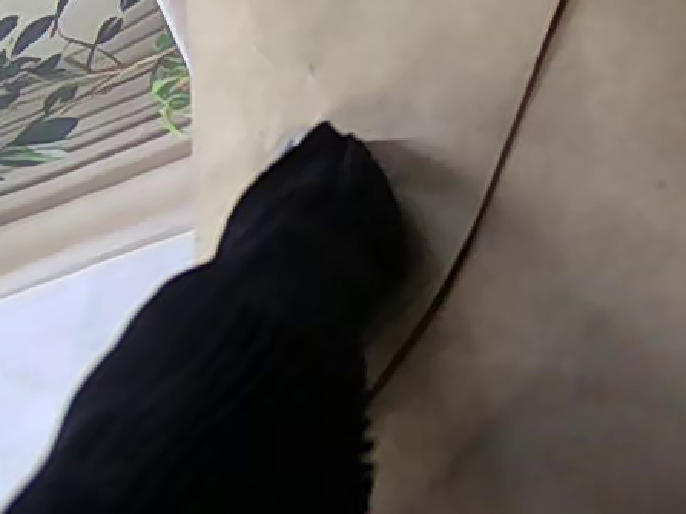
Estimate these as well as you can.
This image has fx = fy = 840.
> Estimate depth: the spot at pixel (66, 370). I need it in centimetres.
Approx. 59.6 centimetres
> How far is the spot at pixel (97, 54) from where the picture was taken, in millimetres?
Approx. 807 millimetres
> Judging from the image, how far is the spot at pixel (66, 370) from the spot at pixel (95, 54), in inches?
Approx. 13.5 inches
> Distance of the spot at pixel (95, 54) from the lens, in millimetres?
Approx. 808 millimetres
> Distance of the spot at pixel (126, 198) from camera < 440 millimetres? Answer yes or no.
No
